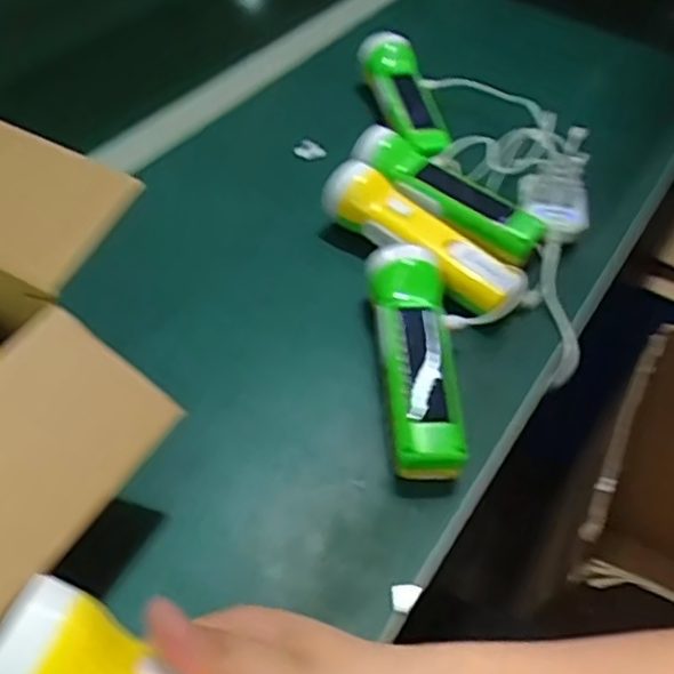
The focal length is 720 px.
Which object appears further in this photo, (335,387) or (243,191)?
(243,191)

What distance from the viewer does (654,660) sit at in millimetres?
358

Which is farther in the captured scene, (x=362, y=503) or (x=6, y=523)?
(x=362, y=503)

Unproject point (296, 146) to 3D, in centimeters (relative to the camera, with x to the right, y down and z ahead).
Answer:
(-3.8, -17.9, 67.4)

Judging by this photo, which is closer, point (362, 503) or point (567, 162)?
point (362, 503)

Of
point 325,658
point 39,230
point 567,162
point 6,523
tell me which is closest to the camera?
point 325,658

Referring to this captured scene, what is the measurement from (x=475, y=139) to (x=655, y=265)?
433mm

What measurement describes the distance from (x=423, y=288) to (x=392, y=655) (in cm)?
26.6

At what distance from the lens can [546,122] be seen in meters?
0.594

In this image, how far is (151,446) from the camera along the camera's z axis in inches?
14.89

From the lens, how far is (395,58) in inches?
27.82

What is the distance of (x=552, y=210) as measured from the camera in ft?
1.950

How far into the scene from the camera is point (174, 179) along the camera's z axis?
74.4 centimetres

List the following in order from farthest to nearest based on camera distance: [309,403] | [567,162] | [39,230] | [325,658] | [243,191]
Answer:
[243,191] > [567,162] > [309,403] > [39,230] > [325,658]

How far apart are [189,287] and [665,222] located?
2.362 feet

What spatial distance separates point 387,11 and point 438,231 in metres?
0.603

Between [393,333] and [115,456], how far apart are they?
20.1 centimetres

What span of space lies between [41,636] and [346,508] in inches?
8.83

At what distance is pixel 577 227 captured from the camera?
1.939ft

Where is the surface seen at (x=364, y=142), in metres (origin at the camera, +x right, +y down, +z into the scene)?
(0.024, -0.167, 0.614)

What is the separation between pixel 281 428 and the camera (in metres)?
0.478

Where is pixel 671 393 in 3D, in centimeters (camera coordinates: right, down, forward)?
(42.7, 7.2, 91.8)

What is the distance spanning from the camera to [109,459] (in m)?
0.370
